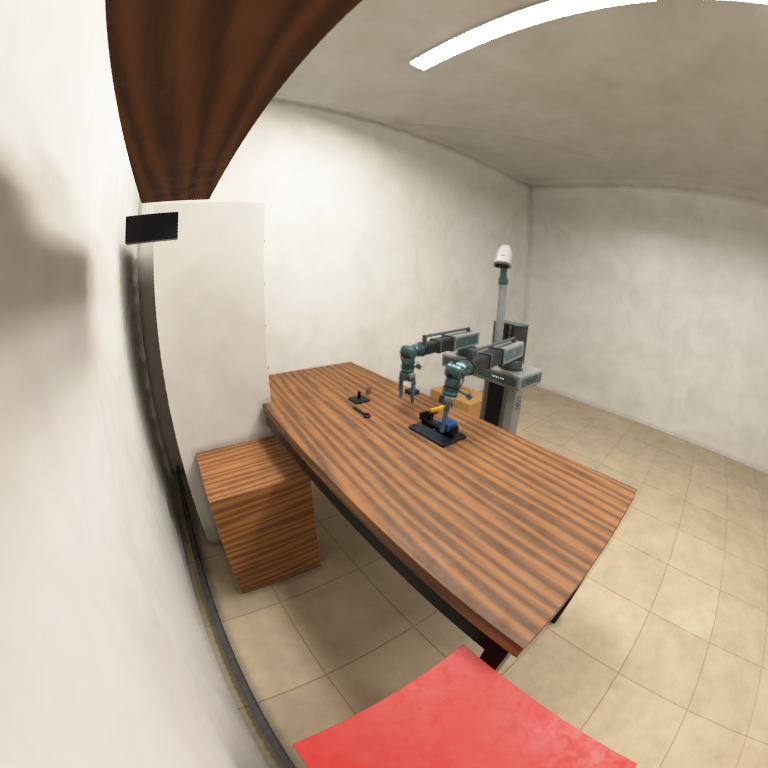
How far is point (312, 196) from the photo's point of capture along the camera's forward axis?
96.46 inches

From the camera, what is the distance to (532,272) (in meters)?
4.495

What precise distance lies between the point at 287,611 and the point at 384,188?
11.123ft

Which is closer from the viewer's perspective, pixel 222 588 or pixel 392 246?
pixel 222 588

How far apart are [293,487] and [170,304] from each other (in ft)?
3.353

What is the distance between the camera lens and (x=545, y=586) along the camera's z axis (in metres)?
0.643

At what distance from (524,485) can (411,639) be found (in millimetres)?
924

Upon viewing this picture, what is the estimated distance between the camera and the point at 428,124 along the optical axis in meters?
2.508

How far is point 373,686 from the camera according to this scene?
3.224 feet

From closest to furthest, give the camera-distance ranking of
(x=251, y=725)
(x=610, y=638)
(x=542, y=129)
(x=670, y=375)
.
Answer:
(x=251, y=725) < (x=610, y=638) < (x=542, y=129) < (x=670, y=375)

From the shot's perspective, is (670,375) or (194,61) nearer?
(194,61)

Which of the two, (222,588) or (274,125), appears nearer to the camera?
(222,588)

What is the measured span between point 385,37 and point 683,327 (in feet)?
13.787

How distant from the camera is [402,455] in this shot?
4.153 ft

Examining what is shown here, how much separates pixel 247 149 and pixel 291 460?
2339 mm

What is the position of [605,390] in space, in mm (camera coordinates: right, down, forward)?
(3053, 90, 3876)

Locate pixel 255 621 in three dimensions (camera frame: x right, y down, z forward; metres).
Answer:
(-0.628, 1.160, 1.248)

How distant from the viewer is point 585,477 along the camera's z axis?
1082mm

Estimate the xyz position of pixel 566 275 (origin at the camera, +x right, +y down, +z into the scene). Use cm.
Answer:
(259.1, -154.0, 405.3)

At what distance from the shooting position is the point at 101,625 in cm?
27.8

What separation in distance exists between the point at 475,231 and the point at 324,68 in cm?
265.2

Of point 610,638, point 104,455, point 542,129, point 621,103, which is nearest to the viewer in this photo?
point 104,455

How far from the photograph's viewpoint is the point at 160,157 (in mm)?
432
